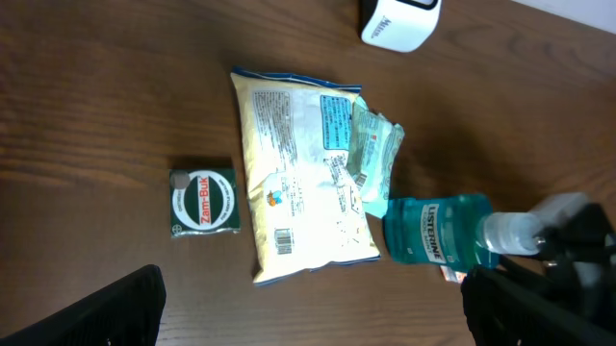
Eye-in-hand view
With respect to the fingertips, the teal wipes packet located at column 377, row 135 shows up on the right side of the frame.
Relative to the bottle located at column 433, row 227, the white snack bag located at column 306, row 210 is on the left in the image.
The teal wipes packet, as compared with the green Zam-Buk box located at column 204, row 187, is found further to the right in the image.
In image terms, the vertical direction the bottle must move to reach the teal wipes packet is up.
